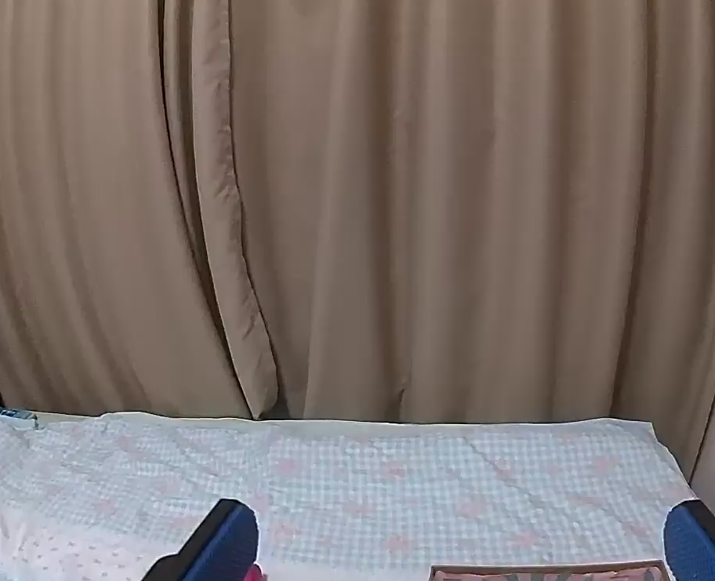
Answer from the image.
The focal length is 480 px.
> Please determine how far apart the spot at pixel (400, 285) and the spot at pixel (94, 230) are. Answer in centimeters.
74.7 centimeters
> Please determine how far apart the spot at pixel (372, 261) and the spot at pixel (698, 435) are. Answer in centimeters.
82.9 centimeters
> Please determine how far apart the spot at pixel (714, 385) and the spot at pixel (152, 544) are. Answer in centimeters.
116.1 centimeters
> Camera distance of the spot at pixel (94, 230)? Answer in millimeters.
1036 millimeters
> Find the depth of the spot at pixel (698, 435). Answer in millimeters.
851 millimeters
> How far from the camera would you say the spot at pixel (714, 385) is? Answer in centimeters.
80.1 centimeters
